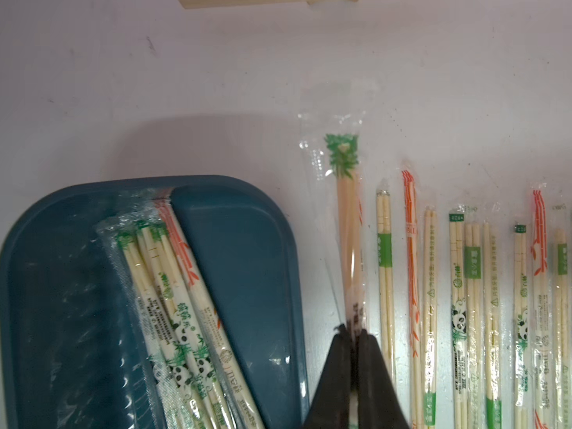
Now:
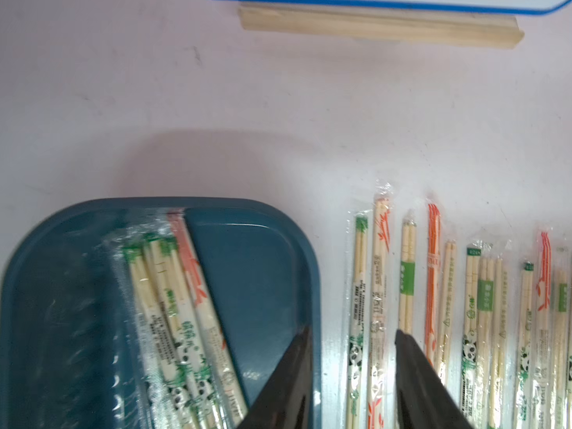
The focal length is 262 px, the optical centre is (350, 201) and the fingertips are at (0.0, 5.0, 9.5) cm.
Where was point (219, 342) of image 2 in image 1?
[214, 321]
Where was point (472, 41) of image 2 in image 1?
out of view
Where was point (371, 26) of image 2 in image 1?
out of view
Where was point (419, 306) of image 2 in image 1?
[400, 278]
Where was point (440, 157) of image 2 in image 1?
[412, 119]
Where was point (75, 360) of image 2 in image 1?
[84, 340]
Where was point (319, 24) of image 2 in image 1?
out of view
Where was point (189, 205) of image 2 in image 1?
[171, 185]
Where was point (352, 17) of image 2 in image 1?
out of view
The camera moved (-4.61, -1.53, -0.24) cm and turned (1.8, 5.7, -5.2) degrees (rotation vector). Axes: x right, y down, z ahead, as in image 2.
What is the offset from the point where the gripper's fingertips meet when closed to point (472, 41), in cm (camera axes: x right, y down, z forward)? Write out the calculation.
In image 1: out of view, so can't triangulate
Depth ~ 20.9 cm
Right of the camera ~ 9.8 cm
Down from the camera ~ -12.0 cm
Offset = (right, down, depth) - fingertips = (9.8, -12.0, 20.9) - (0.0, 5.0, 9.5) = (9.8, -17.0, 11.4) cm
Between the fingers? no
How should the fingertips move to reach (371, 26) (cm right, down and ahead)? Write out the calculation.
In image 1: out of view, so can't triangulate
Depth ~ 19.2 cm
Right of the camera ~ 1.5 cm
Down from the camera ~ -12.0 cm
Offset = (right, down, depth) - fingertips = (1.5, -12.0, 19.2) - (0.0, 5.0, 9.5) = (1.5, -17.0, 9.7) cm
Between the fingers? no
